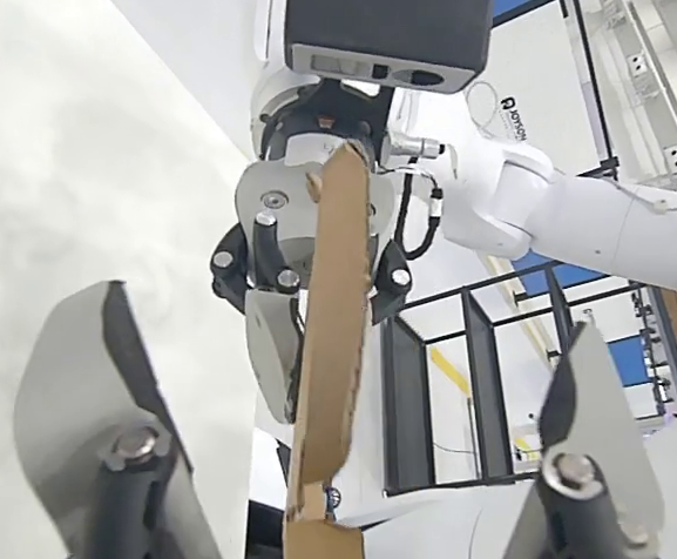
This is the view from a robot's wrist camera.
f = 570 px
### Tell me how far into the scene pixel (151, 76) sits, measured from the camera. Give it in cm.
57.3 cm.

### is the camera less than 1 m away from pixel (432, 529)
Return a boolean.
True

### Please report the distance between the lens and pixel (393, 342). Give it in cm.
236.0 cm.

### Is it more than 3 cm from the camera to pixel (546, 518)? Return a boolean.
True

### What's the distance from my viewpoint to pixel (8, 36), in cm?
42.7 cm.

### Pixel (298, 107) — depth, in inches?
10.9 in.

